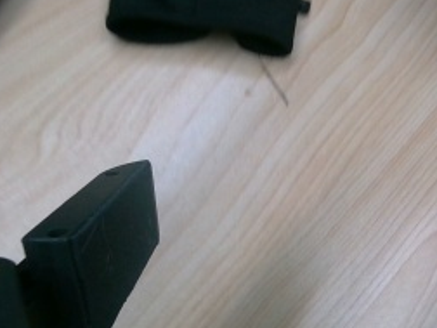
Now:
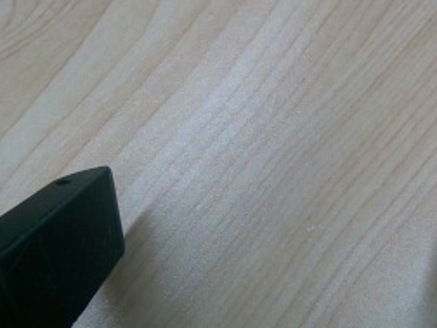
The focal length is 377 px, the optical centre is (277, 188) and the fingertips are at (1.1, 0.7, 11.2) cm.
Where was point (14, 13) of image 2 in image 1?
[60, 142]
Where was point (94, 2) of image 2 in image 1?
[124, 140]
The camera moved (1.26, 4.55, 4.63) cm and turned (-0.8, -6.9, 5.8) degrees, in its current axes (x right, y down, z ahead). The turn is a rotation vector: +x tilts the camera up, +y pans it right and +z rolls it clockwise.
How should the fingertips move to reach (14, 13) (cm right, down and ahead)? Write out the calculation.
Same point in image 1: (60, 142)
Lens distortion: small
Corrected for the turn = (60, 142) rotated by (0.8, 6.9, -5.8) degrees = (113, 158)
Shift in y = 158 - 13 = 145 px
Pixels from centre = 158 - 188 = -30 px
Depth = (focal length · move down - pixels from centre · move ahead) / shift = (377 · 4.55 - (-30) · 4.63) / 145 = (1715.35 - (-138.9)) / 145 = 1854.25 / 145 = 12.8 cm
Right of the camera = (x - centre x) · depth / focal length = (14 - 277) · 12.8 / 377 = -8.9 cm
Down from the camera = (y - centre y) · depth / focal length = (13 - 188) · 12.8 / 377 = -5.9 cm
From the fingertips = (right, down, depth) - fingertips = (-8.9, -5.9, 12.8) - (1.1, 0.7, 11.2) = (-10.0, -6.6, 1.6) cm
Is that point where the fingertips would close? no
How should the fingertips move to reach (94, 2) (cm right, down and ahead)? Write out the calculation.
Same point in image 1: (124, 140)
Lens distortion: small
Corrected for the turn = (124, 140) rotated by (0.8, 6.9, -5.8) degrees = (170, 150)
Shift in y = 150 - 2 = 148 px
Pixels from centre = 150 - 188 = -38 px
Depth = (focal length · move down - pixels from centre · move ahead) / shift = (377 · 4.55 - (-38) · 4.63) / 148 = (1715.35 - (-175.94)) / 148 = 1891.29 / 148 = 12.8 cm
Right of the camera = (x - centre x) · depth / focal length = (94 - 277) · 12.8 / 377 = -6.2 cm
Down from the camera = (y - centre y) · depth / focal length = (2 - 188) · 12.8 / 377 = -6.3 cm
From the fingertips = (right, down, depth) - fingertips = (-6.2, -6.3, 12.8) - (1.1, 0.7, 11.2) = (-7.3, -7.0, 1.6) cm
Is that point where the fingertips would close? no
